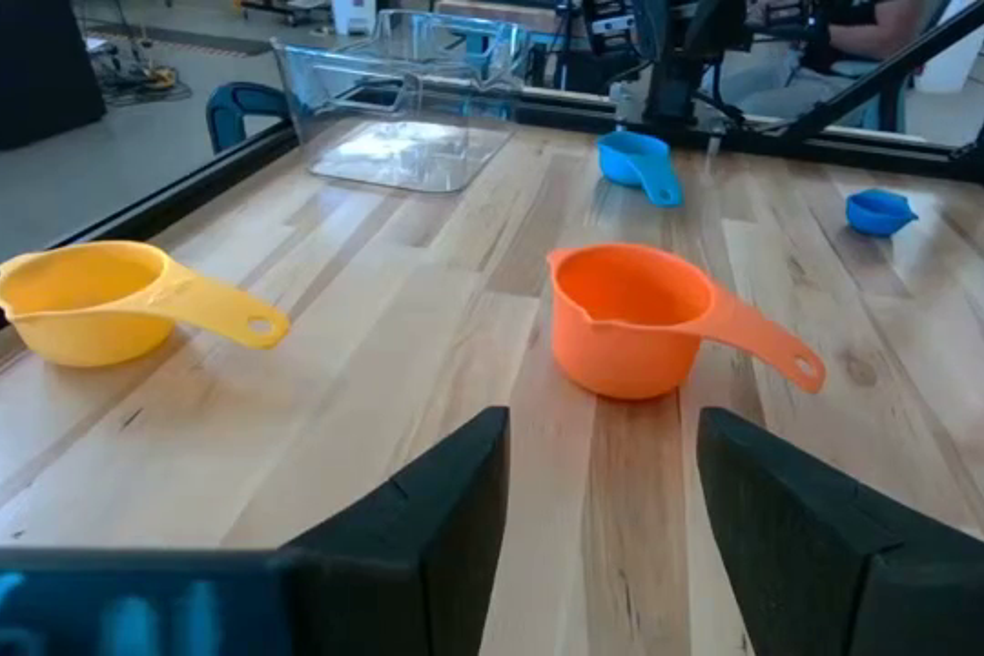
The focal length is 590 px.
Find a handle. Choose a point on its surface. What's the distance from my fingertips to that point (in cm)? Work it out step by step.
Where the fingertips would meet: pixel (612, 436), depth ~ 11.0 cm
Handle: pixel (733, 325), depth ~ 28.4 cm
Ahead = object depth - fingertip depth = 28.4 - 11.0 = 17.4 cm
Right of the fingertips ~ 7.4 cm
Down from the fingertips ~ -2.3 cm
Straight-line distance = sqrt(ahead**2 + right**2 + down**2) = sqrt(17.4**2 + 7.4**2 + (-2.3)**2) = 19.0 cm
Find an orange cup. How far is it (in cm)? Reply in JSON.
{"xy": [640, 303], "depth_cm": 34.3}
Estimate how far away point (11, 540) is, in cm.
21.7
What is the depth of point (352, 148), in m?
0.506
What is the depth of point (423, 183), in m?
0.515
